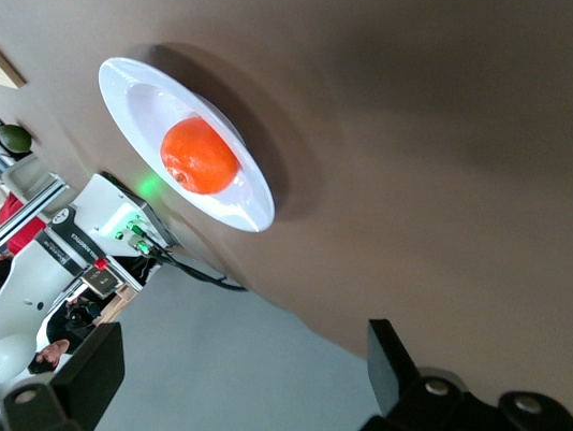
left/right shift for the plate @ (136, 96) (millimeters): 122 left
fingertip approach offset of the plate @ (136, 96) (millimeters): 261
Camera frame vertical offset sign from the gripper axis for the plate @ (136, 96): up
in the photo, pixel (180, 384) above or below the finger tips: below
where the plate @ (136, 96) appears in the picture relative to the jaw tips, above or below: above
